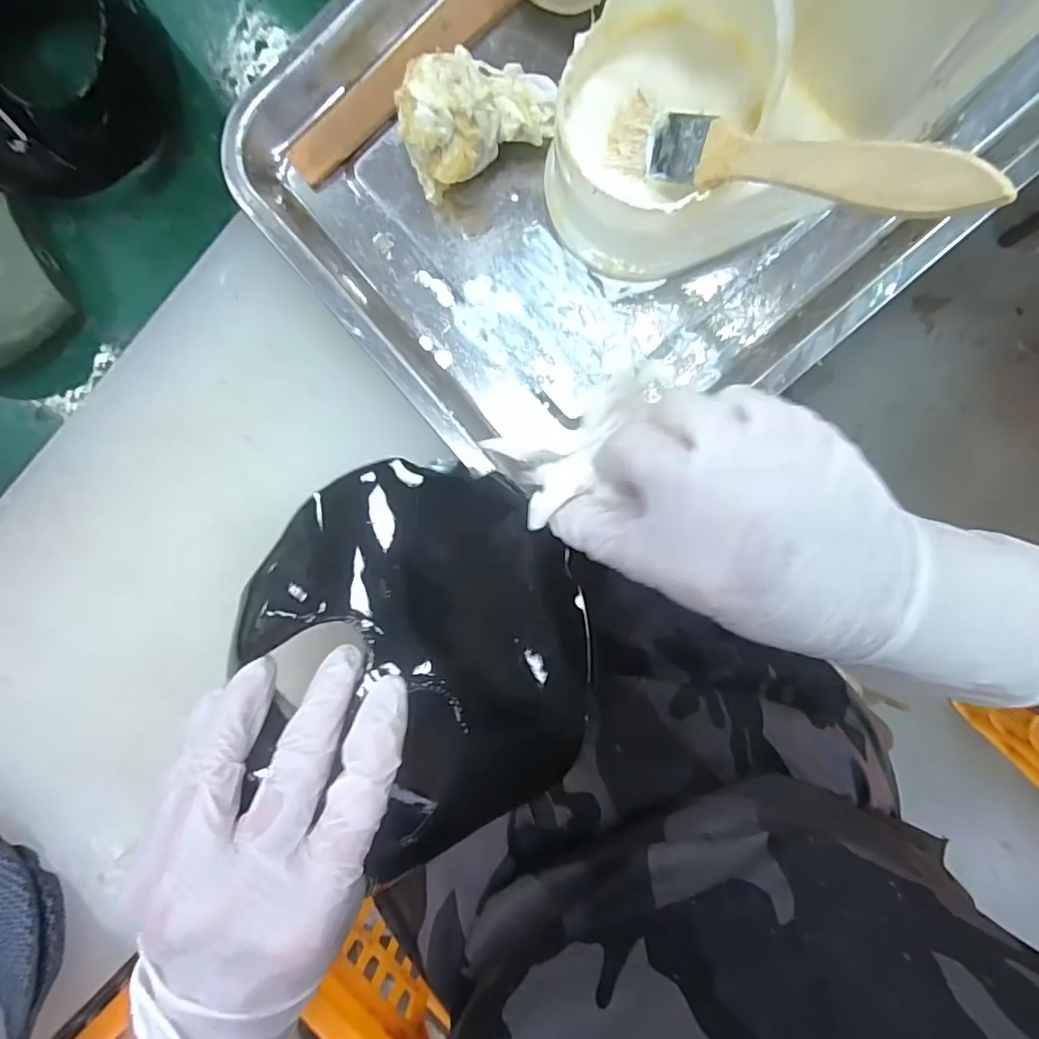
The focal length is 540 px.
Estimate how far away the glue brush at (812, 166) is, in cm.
19.0
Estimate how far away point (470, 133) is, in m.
0.243
